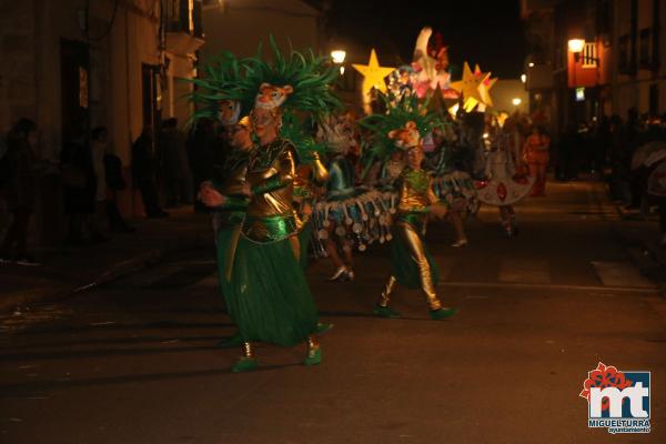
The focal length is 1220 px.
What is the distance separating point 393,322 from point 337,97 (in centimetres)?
218

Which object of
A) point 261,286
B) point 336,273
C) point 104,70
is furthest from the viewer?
point 104,70

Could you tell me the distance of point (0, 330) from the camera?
35.9 ft

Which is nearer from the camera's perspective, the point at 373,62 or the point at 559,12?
the point at 373,62

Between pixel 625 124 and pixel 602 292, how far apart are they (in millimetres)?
14917

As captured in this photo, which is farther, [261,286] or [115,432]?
[261,286]

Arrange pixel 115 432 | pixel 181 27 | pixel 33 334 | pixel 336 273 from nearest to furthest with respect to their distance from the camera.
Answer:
pixel 115 432, pixel 33 334, pixel 336 273, pixel 181 27

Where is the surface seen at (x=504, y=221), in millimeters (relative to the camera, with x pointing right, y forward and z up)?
(2754, 19625, 9)

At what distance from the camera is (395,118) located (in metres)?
11.6

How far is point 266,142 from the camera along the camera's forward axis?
895 centimetres

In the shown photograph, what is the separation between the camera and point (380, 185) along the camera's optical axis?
47.3ft

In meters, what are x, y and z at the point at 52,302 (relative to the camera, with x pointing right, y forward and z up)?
(-2.98, 12.98, -0.85)

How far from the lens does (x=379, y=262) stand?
16.1 meters

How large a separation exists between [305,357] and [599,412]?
271 centimetres

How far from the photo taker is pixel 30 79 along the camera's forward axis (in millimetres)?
17969

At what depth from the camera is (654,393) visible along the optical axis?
7.91 meters

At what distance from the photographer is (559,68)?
6362 centimetres

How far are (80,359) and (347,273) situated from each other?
523cm

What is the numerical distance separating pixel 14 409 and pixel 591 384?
368cm

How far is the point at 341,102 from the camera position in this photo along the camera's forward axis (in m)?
10.0

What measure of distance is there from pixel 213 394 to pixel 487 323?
3.65 meters

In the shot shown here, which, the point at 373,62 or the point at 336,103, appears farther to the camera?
the point at 373,62

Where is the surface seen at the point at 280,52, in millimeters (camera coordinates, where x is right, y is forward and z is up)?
(-410, 9500, 1316)
